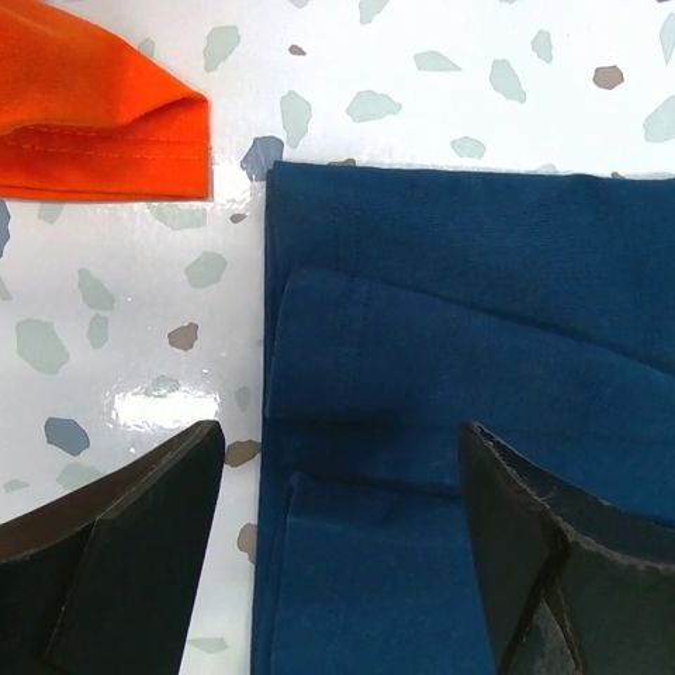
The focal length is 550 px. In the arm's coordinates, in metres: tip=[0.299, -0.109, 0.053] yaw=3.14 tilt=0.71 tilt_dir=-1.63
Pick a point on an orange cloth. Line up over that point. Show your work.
Orange cloth: at (37, 106)
Going straight down, the gripper lands at: (337, 399)
Error right in the picture ~ -0.071 m
Error up in the picture ~ 0.082 m
Picture right, in the arm's axes = (cos(yaw), sin(yaw)) = (cos(3.14), sin(3.14)) = (-1.000, 0.002)
Picture up, in the arm's axes = (-sin(yaw), cos(yaw)) = (-0.002, -1.000)
Move = error right * picture right + error up * picture up = -0.071 * (-1.000, 0.002) + 0.082 * (-0.002, -1.000) = (0.071, -0.082) m
Target = tip + move = (0.299, -0.109) + (0.071, -0.082) = (0.370, -0.191) m
Distance to move = sqrt(0.071**2 + (-0.082)**2) = 0.108 m
Lined up to begin with (within 0.02 m)? 0.108 >= 0.02, so no
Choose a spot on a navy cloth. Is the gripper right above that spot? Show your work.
Navy cloth: at (618, 324)
Going straight down, the gripper lands at: (337, 399)
Error right in the picture ~ 0.096 m
Error up in the picture ~ 0.026 m
Picture right, in the arm's axes = (cos(yaw), sin(yaw)) = (cos(3.14), sin(3.14)) = (-1.000, 0.002)
Picture up, in the arm's axes = (-sin(yaw), cos(yaw)) = (-0.002, -1.000)
Move = error right * picture right + error up * picture up = 0.096 * (-1.000, 0.002) + 0.026 * (-0.002, -1.000) = (-0.096, -0.026) m
Target = tip + move = (0.299, -0.109) + (-0.096, -0.026) = (0.203, -0.135) m
Distance to move = sqrt((-0.096)**2 + (-0.026)**2) = 0.099 m
Lined up (within 0.02 m)? 0.099 >= 0.02, so no
